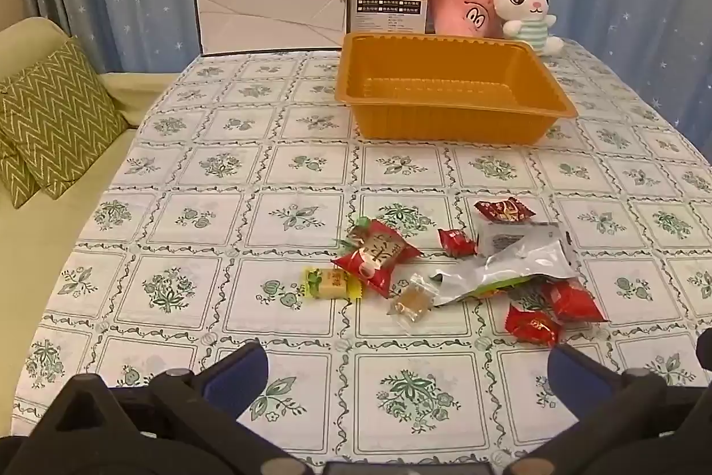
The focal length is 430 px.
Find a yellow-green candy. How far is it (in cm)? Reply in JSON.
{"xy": [331, 283], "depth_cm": 31.8}
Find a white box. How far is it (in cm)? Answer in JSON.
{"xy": [271, 22], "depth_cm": 63.0}
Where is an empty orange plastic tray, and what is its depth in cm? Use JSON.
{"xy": [449, 110], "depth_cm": 44.0}
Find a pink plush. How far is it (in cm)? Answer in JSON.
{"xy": [466, 4], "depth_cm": 66.4}
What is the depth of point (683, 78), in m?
0.872
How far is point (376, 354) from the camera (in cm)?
29.2
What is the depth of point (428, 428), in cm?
25.5
